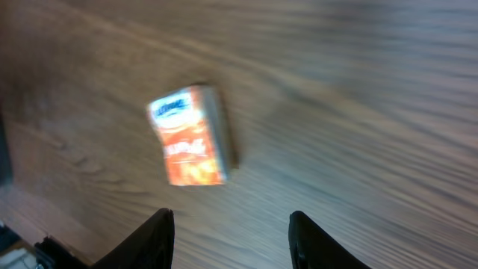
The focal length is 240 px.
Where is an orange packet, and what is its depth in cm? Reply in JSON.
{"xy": [181, 119], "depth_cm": 17.4}
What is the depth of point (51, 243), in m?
0.391
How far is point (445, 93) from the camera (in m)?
0.132
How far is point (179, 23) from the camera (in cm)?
18.5
